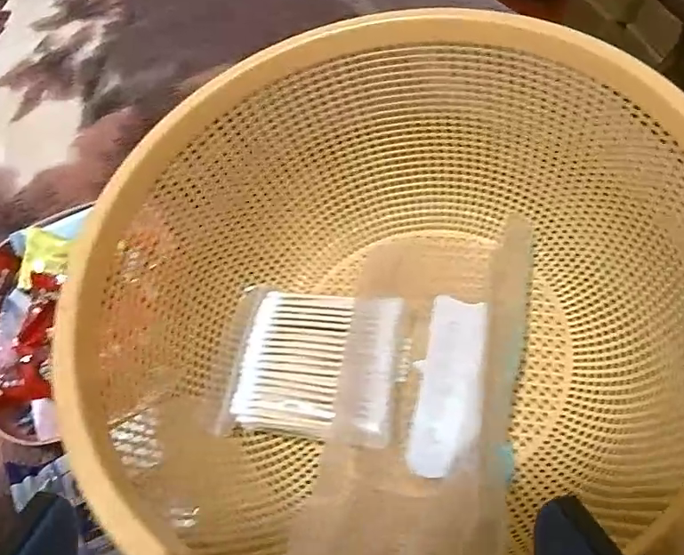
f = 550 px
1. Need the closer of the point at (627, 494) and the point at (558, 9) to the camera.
point at (627, 494)
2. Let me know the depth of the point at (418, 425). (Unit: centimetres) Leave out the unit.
20.8
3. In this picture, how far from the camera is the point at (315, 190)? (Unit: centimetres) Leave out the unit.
29.3
